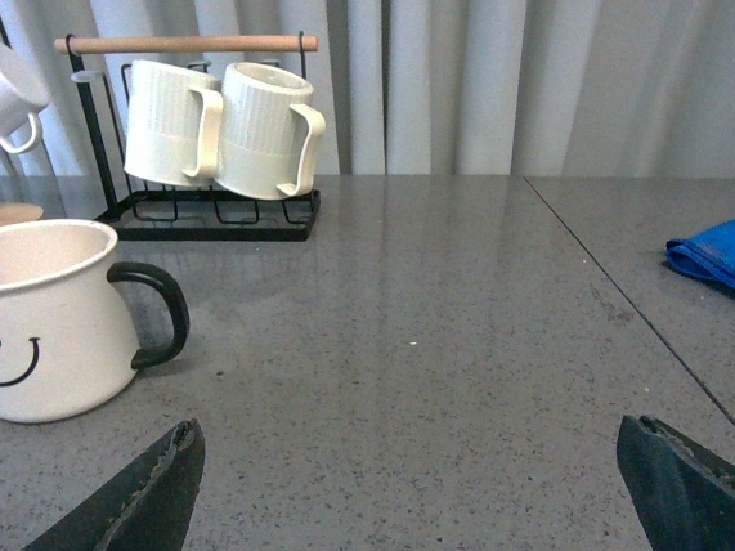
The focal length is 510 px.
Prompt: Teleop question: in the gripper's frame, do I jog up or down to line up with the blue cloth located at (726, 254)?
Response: Down

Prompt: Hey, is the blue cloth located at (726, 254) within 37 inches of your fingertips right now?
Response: Yes

